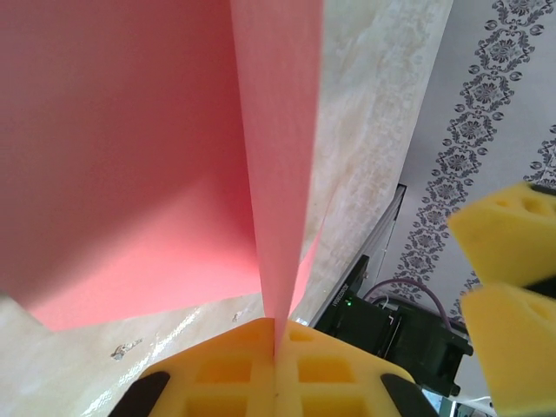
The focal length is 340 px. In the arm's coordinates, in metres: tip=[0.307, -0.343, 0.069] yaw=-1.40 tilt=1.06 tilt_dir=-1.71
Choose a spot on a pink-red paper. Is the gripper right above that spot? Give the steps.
Pink-red paper: at (155, 190)
Spot straight below the gripper: (147, 263)
Offset right in the picture ≈ 0.011 m
Offset up in the picture ≈ 0.023 m
Picture right, in the arm's axes = (cos(yaw), sin(yaw)) = (cos(-1.40), sin(-1.40)) = (0.170, -0.985)
Picture up, in the arm's axes = (-sin(yaw), cos(yaw)) = (0.985, 0.170)
Move = offset right × picture right + offset up × picture up = 0.011 × (0.170, -0.985) + 0.023 × (0.985, 0.170) = (0.025, -0.007) m
Goal = tip + move = (0.307, -0.343) + (0.025, -0.007) = (0.332, -0.350) m
Distance to move = √(0.025² + (-0.007)²) = 0.026 m
Lined up (within 0.02 m)? 0.026 ≥ 0.02, so no
